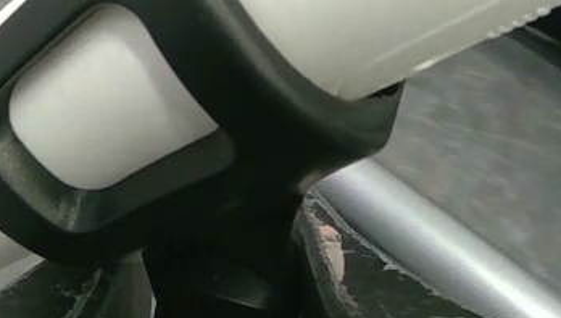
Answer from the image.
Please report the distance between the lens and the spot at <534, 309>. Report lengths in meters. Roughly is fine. 0.30
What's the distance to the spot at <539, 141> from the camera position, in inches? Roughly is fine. 17
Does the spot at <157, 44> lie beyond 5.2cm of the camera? yes
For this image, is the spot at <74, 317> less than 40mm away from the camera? no
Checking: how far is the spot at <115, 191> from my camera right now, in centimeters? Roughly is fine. 8
